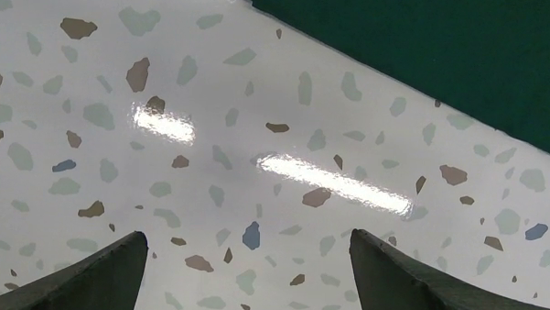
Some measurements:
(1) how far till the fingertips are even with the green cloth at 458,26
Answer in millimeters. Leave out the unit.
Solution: 113
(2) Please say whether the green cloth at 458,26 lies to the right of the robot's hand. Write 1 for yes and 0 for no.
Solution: 1
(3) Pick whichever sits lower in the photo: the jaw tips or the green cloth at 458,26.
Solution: the jaw tips
